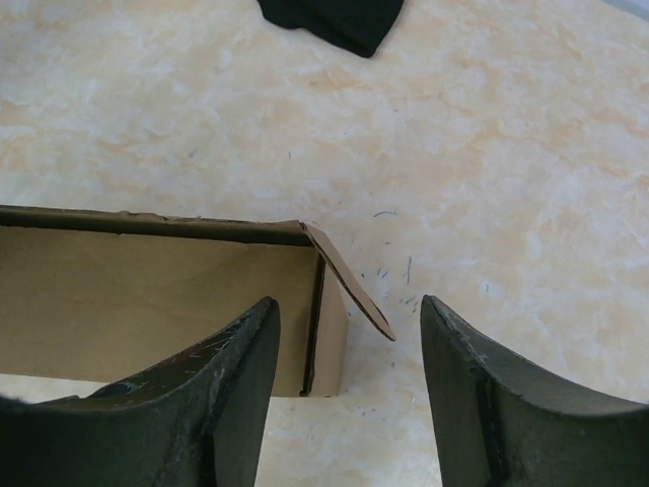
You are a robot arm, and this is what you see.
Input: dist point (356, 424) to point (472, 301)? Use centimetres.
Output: 13.4 centimetres.
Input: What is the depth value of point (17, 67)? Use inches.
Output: 18.6 inches.
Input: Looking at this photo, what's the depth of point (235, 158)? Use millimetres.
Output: 415 millimetres.
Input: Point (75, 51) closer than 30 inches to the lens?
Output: Yep.
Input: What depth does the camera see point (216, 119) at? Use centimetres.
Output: 43.2 centimetres.
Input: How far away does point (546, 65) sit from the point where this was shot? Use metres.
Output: 0.422 metres.
